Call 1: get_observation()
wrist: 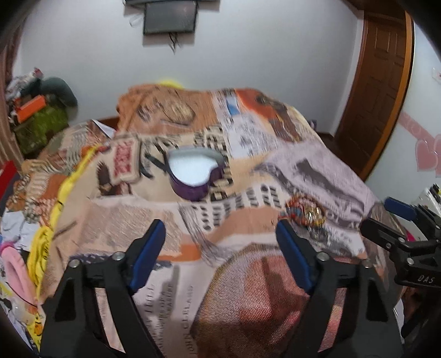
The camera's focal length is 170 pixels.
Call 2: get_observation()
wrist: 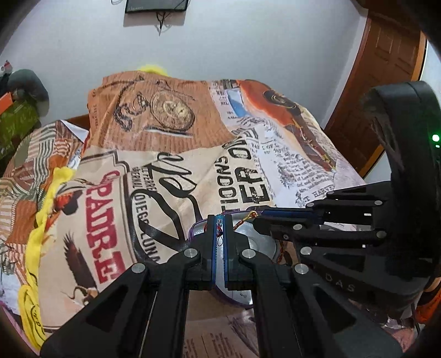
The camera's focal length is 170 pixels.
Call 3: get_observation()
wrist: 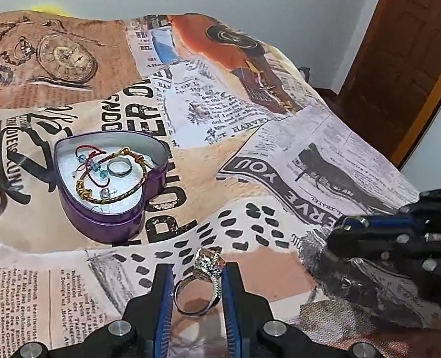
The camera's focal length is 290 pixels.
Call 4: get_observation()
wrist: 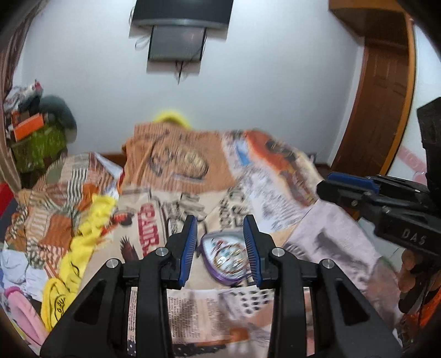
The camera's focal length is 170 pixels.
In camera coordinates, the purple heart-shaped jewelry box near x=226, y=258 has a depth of 10.4 inches.
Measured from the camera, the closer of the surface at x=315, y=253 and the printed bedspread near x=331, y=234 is the surface at x=315, y=253.
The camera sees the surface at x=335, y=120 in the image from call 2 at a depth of 67.0 inches.
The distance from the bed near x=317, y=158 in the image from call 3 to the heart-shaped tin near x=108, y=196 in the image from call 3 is 9.3 inches.
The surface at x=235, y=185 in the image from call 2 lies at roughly 9.1 inches from the camera.
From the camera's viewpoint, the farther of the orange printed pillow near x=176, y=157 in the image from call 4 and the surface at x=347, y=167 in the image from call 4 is the surface at x=347, y=167 in the image from call 4.
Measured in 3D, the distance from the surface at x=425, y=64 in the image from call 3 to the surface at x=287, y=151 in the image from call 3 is 73.4 inches.
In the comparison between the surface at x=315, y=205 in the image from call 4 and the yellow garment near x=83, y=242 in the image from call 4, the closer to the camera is the yellow garment near x=83, y=242 in the image from call 4.
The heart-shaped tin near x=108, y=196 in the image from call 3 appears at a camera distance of 8.2 inches.
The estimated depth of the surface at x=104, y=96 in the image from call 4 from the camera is 39.6 inches.
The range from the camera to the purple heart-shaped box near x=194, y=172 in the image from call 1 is 10.7 inches.
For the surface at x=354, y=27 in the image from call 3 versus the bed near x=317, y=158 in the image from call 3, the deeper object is the surface at x=354, y=27 in the image from call 3.
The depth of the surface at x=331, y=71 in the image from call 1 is 53.0 inches.
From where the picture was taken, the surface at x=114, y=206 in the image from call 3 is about 8.0 inches away.
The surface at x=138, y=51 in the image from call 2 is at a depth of 31.8 inches.
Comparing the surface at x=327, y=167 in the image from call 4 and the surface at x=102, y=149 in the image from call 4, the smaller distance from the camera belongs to the surface at x=102, y=149 in the image from call 4.
